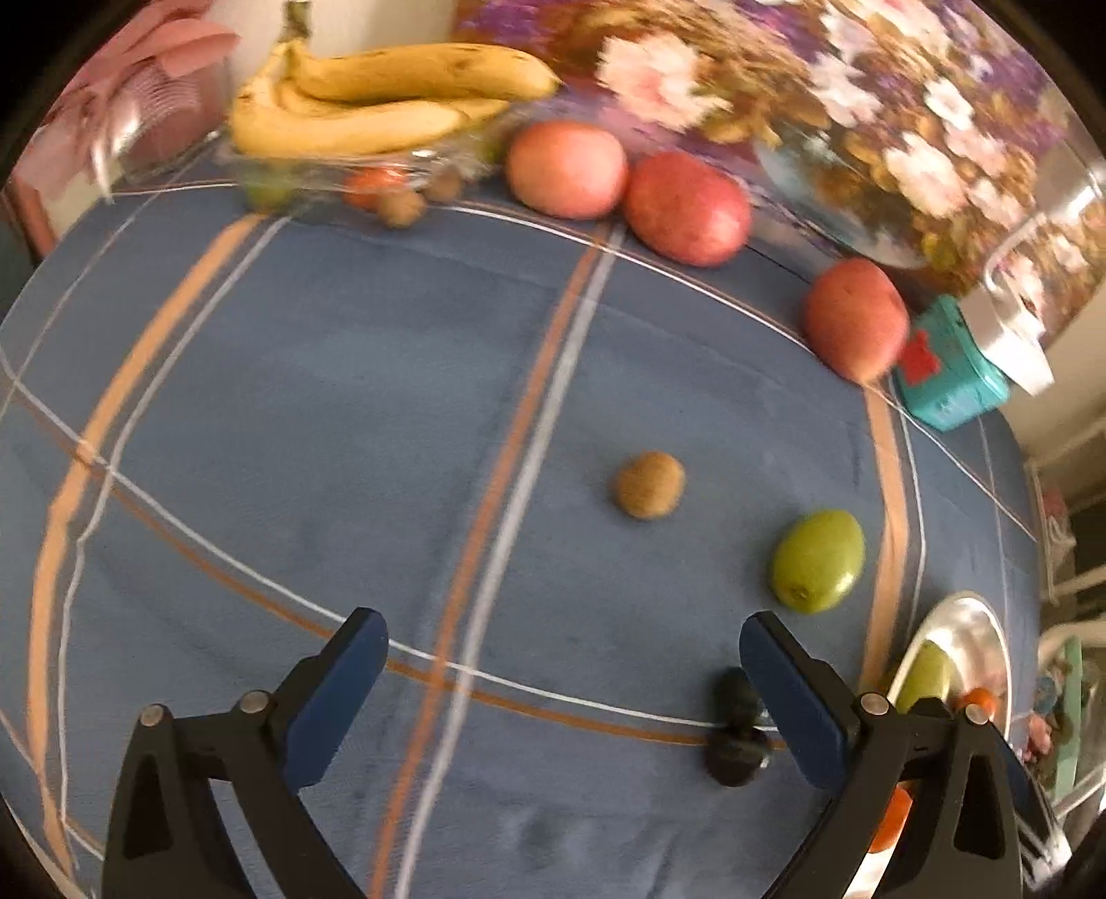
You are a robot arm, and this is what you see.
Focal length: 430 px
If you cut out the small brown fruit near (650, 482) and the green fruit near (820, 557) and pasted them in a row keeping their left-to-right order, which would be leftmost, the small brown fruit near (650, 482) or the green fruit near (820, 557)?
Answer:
the small brown fruit
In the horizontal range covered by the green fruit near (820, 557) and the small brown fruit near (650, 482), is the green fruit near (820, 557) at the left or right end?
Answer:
right
